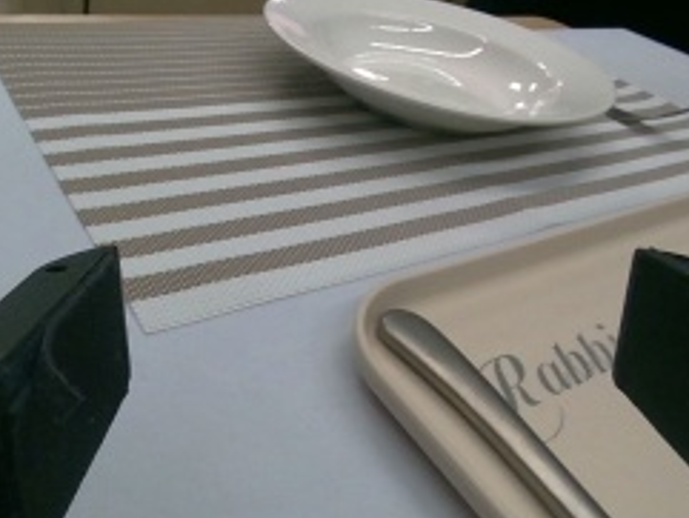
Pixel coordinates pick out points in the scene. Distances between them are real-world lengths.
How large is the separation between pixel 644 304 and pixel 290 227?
0.167m

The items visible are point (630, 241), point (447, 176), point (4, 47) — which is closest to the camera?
point (630, 241)

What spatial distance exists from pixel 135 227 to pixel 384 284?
96 mm

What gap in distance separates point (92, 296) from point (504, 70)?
1.297 ft

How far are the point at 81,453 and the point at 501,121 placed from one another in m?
0.264

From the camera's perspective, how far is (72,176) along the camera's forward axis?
9.77 inches

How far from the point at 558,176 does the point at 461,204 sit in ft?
0.268

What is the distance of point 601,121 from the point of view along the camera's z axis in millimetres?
435

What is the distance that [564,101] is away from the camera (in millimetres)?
366

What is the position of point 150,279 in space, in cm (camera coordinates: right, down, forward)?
(-6.6, 0.7, 20.7)

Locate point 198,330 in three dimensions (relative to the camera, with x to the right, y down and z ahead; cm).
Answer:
(-4.6, 2.3, 19.3)

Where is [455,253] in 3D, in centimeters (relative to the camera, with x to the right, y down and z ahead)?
(4.6, -0.2, 26.1)

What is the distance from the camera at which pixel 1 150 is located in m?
0.253

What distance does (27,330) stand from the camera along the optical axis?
0.069m

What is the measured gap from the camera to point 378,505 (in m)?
0.157

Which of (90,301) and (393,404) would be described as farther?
(393,404)

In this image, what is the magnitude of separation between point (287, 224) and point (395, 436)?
106 mm

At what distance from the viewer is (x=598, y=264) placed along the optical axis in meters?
0.271

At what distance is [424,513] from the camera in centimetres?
15.8

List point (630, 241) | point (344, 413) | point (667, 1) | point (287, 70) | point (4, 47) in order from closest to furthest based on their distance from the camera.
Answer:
point (344, 413) < point (630, 241) < point (4, 47) < point (287, 70) < point (667, 1)

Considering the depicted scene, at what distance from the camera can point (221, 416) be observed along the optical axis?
0.169m

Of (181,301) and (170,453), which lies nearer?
(170,453)

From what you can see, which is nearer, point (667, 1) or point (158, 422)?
point (158, 422)
